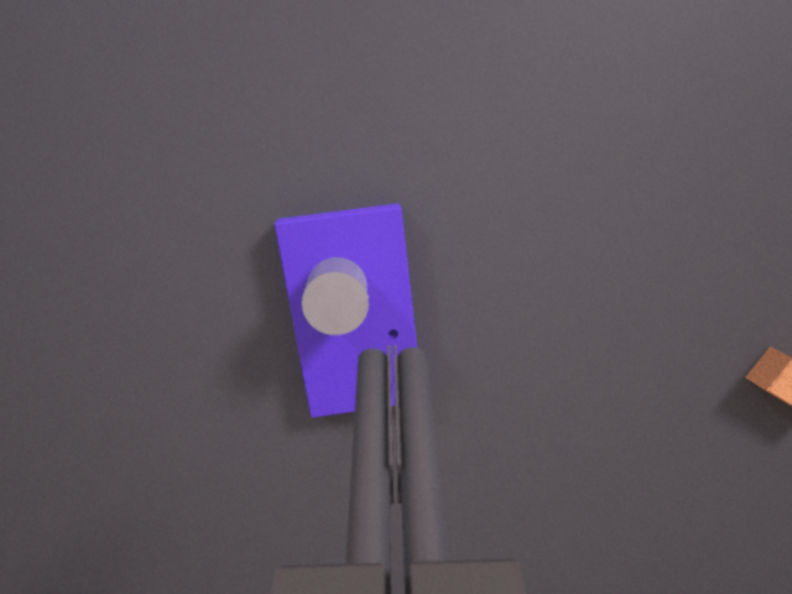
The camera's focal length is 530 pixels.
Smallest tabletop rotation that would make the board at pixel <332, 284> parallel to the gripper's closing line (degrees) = 85
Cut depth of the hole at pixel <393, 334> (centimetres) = 0.4
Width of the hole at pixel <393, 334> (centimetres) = 0.5
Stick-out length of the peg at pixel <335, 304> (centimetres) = 2.8
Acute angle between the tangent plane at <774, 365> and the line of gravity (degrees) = 0
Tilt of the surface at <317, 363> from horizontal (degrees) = 0
